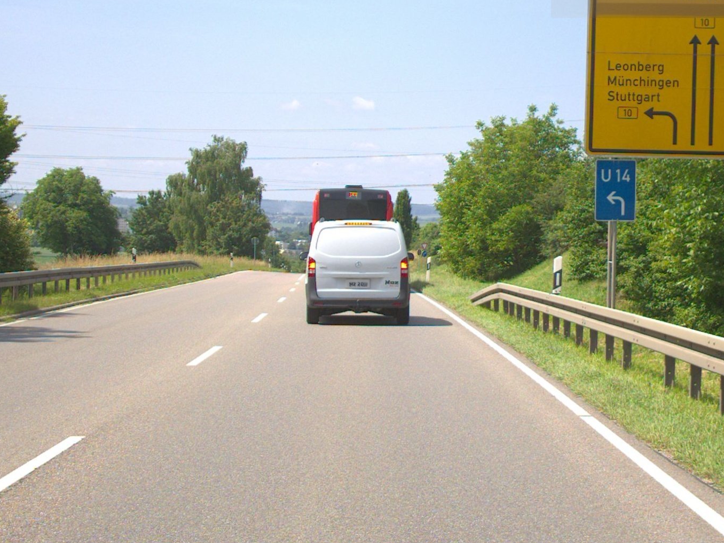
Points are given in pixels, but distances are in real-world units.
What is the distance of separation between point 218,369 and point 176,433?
258 inches

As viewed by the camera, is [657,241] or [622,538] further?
[657,241]

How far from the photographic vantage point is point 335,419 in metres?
15.2

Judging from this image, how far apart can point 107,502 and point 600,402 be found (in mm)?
7314

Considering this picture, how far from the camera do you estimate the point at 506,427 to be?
1479 centimetres

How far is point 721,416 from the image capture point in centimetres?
1463

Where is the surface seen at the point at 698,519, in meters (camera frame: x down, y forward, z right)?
(1.35, 10.00, 1.84)

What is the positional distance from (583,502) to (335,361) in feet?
38.1

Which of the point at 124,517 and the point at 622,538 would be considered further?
the point at 124,517

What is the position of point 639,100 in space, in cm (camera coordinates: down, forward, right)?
(-250, 2669, 407)

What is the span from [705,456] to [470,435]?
2.51 metres

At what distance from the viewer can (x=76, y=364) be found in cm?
2160

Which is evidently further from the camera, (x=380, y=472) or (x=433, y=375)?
(x=433, y=375)

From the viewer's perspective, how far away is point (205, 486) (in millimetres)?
11217

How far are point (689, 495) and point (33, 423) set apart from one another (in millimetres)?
6144

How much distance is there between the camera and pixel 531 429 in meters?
14.7

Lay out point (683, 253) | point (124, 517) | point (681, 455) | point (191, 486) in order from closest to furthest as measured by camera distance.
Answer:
point (124, 517), point (191, 486), point (681, 455), point (683, 253)

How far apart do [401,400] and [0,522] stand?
7554 millimetres

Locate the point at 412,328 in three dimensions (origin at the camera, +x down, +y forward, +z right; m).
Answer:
(0.93, 30.24, 0.84)

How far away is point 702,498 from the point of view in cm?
1080

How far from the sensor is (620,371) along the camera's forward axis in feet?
62.1

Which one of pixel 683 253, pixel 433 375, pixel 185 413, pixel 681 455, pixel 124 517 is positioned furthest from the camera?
pixel 683 253

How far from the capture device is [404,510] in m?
10.3
